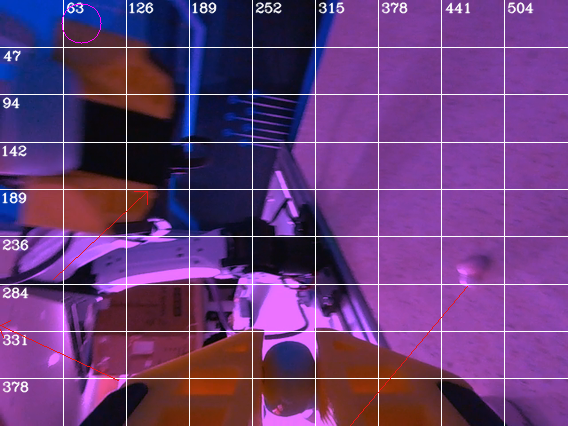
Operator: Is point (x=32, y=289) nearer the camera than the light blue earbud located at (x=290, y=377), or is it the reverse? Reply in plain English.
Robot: In the depth comparison of point (x=32, y=289) and the light blue earbud located at (x=290, y=377), the closer one is the light blue earbud located at (x=290, y=377).
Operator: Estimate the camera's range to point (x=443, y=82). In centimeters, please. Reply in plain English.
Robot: Point (x=443, y=82) appears at a camera distance of 33.3 cm.
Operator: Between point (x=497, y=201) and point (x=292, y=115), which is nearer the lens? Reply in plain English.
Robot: Between point (x=497, y=201) and point (x=292, y=115), the nearer to the camera turns out to be point (x=497, y=201).
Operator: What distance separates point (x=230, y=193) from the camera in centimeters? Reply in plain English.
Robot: The picture puts point (x=230, y=193) at a depth of 84.1 cm.
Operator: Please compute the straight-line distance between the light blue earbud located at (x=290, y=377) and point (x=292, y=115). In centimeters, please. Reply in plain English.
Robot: A string stretched from the light blue earbud located at (x=290, y=377) to point (x=292, y=115) would measure 71.8 cm.
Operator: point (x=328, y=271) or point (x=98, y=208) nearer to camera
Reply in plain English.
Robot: Comparing point (x=328, y=271) with point (x=98, y=208), the nearer to the camera is point (x=98, y=208).
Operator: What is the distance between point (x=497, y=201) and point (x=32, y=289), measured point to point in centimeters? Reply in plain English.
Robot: Straight-line distance, point (x=497, y=201) to point (x=32, y=289): 51.4 cm.
